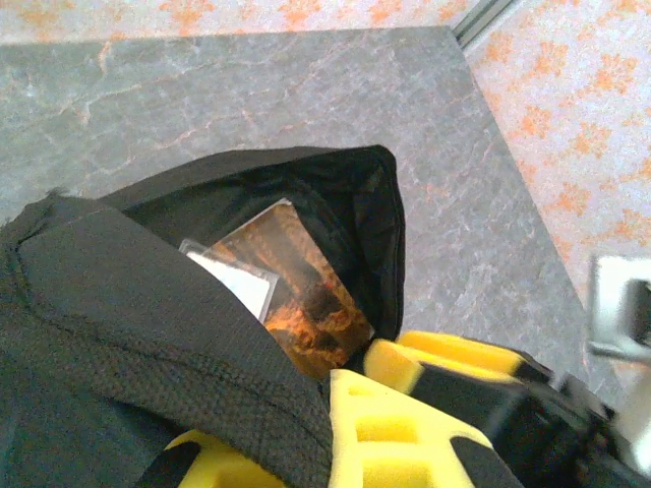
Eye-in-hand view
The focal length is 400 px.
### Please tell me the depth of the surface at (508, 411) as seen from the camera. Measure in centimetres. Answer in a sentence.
The surface at (508, 411) lies at roughly 13.8 centimeters from the camera.

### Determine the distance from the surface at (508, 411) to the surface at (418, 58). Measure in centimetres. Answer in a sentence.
The direct distance between the surface at (508, 411) and the surface at (418, 58) works out to 60.6 centimeters.

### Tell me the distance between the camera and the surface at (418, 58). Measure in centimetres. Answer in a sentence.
The surface at (418, 58) appears at a camera distance of 62.5 centimeters.

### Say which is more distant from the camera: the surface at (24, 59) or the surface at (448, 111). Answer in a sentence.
Of the two, the surface at (24, 59) and the surface at (448, 111), the farther is the surface at (448, 111).

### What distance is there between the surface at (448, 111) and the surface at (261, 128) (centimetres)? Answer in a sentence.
A straight line from the surface at (448, 111) to the surface at (261, 128) would be 31.4 centimeters long.

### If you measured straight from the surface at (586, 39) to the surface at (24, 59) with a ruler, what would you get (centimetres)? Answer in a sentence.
The surface at (586, 39) and the surface at (24, 59) sit about 69.7 centimeters from each other.

